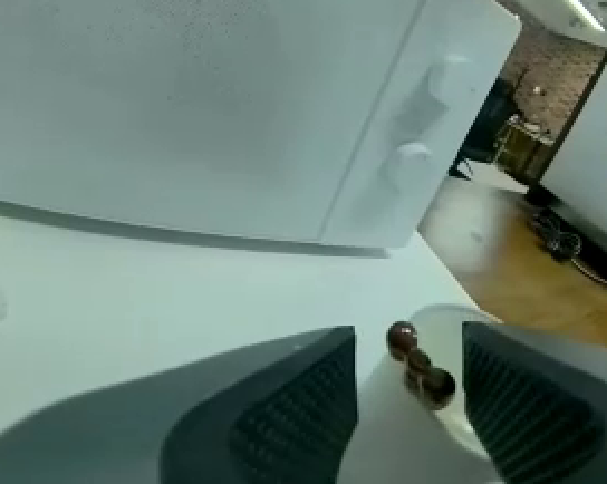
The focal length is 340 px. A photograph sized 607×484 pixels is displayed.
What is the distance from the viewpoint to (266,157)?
231 mm

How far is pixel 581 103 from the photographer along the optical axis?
0.530 metres

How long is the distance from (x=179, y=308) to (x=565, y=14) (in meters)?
5.070

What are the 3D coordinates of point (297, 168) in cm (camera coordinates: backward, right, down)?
(-24.1, -0.5, -5.2)

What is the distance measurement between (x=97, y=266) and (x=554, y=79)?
483.9 cm

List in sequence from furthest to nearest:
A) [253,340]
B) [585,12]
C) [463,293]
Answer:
[585,12]
[463,293]
[253,340]

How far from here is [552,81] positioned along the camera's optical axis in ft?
10.429

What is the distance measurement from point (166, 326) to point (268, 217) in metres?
0.106

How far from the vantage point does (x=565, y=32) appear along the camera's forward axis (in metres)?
2.925

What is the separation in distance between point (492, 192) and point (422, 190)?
54.3cm

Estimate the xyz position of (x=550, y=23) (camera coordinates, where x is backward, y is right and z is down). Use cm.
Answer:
(-290.9, 303.2, -274.0)

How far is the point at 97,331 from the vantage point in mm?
192

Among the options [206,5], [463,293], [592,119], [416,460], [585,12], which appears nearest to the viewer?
[416,460]

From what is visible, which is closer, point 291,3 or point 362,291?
point 291,3

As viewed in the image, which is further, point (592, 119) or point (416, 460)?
point (592, 119)

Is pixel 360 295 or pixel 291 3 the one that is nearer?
pixel 291 3

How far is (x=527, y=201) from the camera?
0.681 m

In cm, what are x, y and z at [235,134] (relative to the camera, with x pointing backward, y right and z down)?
(-21.5, -4.6, -6.8)

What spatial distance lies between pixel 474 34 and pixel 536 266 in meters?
0.432

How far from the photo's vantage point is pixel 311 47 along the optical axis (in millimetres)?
186

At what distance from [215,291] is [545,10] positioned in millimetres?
4875

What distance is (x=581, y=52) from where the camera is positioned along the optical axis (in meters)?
2.769

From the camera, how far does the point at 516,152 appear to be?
3928 millimetres
